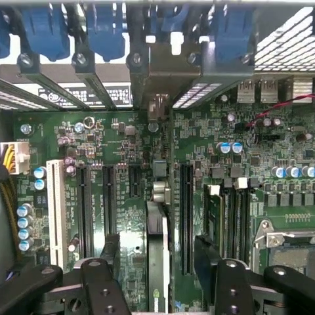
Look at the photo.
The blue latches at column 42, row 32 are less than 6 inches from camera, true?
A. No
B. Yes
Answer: B.
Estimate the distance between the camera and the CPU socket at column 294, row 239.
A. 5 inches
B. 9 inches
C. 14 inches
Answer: B.
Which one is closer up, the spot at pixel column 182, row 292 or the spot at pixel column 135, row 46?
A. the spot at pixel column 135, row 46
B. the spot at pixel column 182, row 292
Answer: A.
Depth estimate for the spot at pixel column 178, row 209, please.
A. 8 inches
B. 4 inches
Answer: A.
